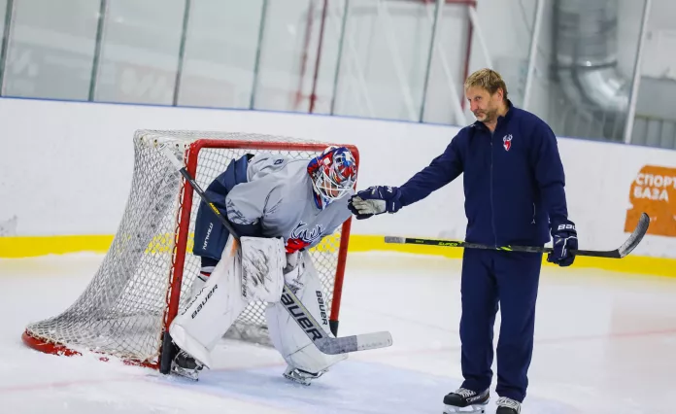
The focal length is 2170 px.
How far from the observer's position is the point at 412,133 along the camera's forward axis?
46.0 ft

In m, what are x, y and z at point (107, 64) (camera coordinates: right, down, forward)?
(-1.79, -1.11, 16.84)

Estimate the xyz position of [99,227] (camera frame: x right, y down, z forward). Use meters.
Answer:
(-1.24, 0.11, 11.30)

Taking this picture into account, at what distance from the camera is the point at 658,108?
699 inches

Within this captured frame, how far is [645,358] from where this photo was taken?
990 centimetres

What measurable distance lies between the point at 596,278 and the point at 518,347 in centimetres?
724

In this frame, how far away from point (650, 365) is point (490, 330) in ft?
8.88

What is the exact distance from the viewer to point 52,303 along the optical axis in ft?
29.9

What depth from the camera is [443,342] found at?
9.54 m

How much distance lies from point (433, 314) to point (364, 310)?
0.47 metres

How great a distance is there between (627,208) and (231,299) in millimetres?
8115

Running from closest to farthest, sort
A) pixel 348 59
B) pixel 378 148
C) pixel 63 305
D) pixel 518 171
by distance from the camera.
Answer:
pixel 518 171 → pixel 63 305 → pixel 378 148 → pixel 348 59

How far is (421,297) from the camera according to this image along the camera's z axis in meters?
11.5

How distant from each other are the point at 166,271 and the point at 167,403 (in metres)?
1.10

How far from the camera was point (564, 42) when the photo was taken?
20203mm

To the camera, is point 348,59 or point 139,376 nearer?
point 139,376

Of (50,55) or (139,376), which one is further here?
(50,55)

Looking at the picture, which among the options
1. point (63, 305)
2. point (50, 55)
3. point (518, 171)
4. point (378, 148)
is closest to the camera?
point (518, 171)

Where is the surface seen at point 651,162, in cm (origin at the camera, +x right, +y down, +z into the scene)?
(216, -31, 1497)

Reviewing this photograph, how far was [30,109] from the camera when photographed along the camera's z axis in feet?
34.6

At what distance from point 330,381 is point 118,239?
3.25 feet

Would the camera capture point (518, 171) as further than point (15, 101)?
No

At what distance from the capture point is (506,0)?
2006cm
